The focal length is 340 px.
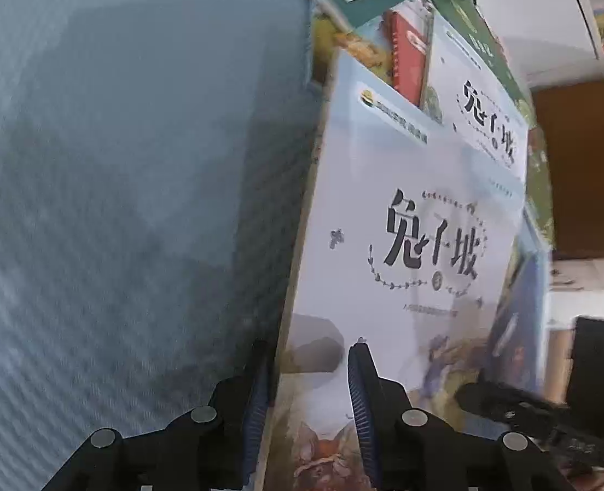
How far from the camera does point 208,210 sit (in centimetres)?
10.2

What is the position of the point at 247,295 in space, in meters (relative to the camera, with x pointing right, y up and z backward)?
(-0.018, -0.016, -0.107)

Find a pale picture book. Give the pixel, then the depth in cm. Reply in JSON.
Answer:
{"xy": [412, 252], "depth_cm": 15.3}

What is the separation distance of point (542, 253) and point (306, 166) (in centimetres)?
35.8

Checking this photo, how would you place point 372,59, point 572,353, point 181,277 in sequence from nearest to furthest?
point 181,277 → point 372,59 → point 572,353

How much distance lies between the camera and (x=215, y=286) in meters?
0.10

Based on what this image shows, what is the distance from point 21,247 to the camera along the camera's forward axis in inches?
2.64

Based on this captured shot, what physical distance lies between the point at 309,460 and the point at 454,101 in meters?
0.22

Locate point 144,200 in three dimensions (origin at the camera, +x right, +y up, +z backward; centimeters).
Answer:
(-4.6, 1.4, -9.0)

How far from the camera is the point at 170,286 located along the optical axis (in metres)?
0.09

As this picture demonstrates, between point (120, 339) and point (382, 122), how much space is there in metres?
0.13

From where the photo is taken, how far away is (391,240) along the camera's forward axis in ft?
0.48

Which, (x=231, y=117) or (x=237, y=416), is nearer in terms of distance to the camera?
(x=237, y=416)

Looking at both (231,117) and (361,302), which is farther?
(361,302)

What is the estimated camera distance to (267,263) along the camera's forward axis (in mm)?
113

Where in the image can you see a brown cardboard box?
(603, 170)

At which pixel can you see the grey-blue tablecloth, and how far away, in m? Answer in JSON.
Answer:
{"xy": [67, 230], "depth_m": 0.076}

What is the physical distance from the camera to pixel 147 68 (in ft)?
0.30

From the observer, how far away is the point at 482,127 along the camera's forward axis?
21.2cm

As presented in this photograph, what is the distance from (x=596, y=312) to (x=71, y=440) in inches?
80.49
